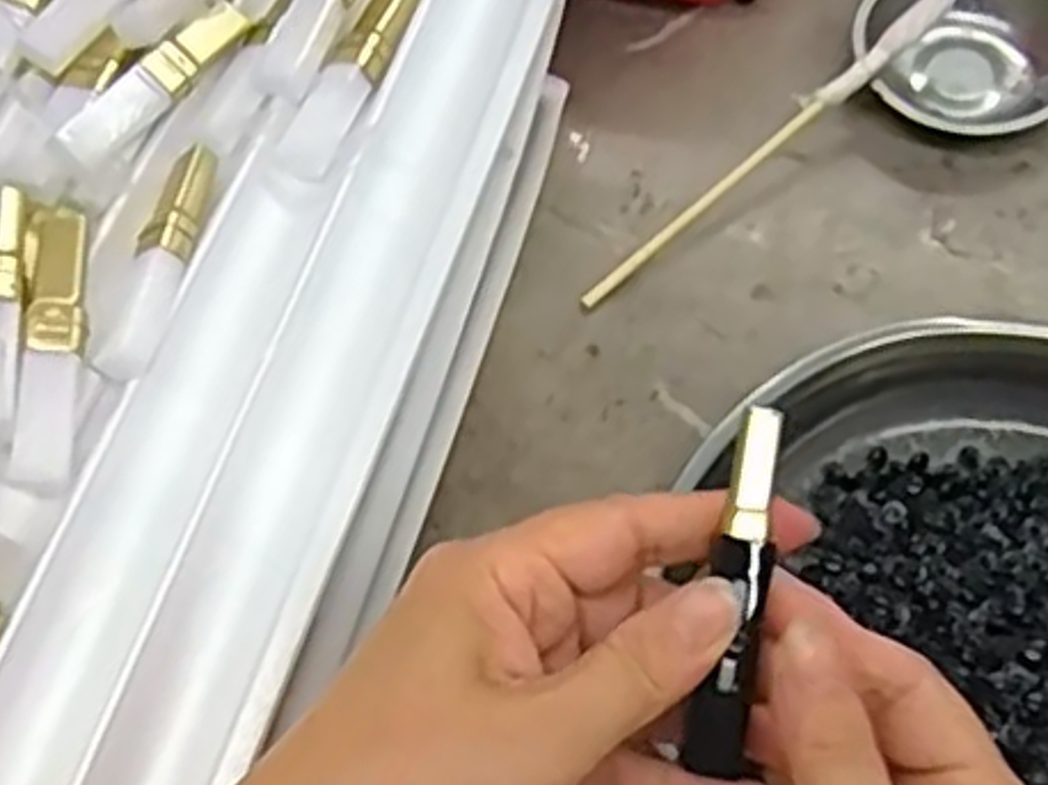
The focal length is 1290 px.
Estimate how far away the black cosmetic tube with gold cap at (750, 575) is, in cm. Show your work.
Edges: (752, 405), (711, 779)
True size: about 8.4 cm
Apparent size = sqrt((752 - 711)^2 + (779 - 405)^2) = 376 px
Depth = focal length * true size / apparent size = 1290 * 8.4 / 376 = 28.8 cm
